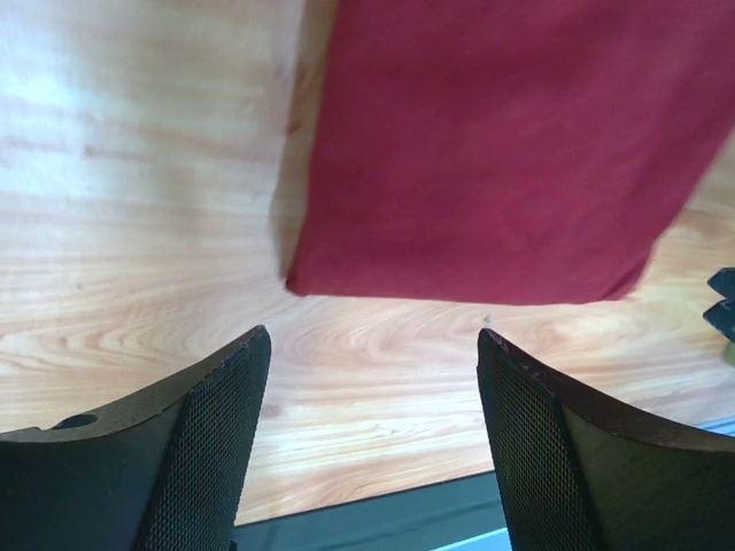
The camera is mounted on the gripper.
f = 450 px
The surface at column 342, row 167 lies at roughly 16.7 cm from the camera.
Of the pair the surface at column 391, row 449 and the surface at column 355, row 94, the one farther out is the surface at column 391, row 449.
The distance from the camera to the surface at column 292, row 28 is 14.7 cm.
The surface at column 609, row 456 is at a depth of 6.3 cm.
